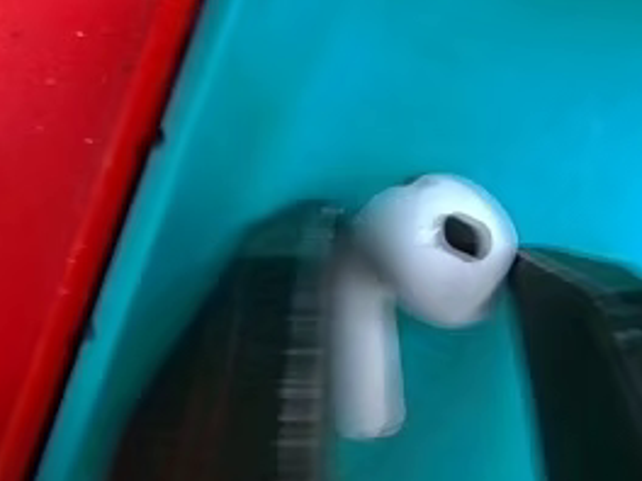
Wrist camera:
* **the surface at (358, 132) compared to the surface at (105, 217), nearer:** The surface at (105, 217).
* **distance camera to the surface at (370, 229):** 99 mm.
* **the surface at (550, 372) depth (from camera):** 86 mm.
